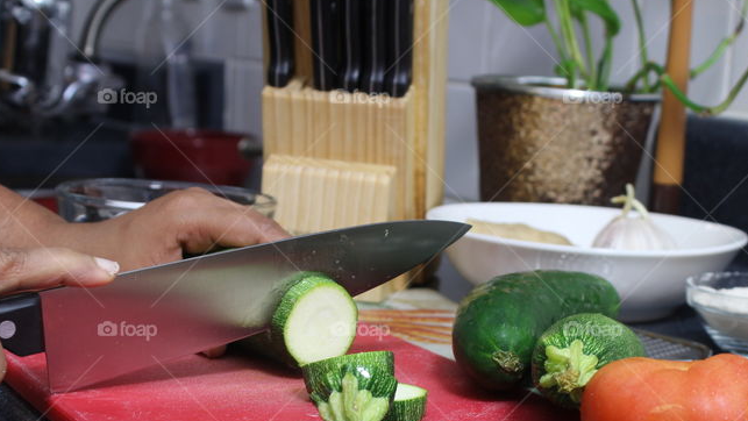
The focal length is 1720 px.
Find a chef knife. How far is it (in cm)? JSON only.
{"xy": [198, 300], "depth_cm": 82.2}
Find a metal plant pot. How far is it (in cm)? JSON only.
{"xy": [558, 141], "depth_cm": 107.8}
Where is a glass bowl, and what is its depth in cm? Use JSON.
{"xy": [139, 195], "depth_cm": 107.7}
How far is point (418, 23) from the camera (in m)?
1.039
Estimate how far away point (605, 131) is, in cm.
107.4
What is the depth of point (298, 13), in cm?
109.5
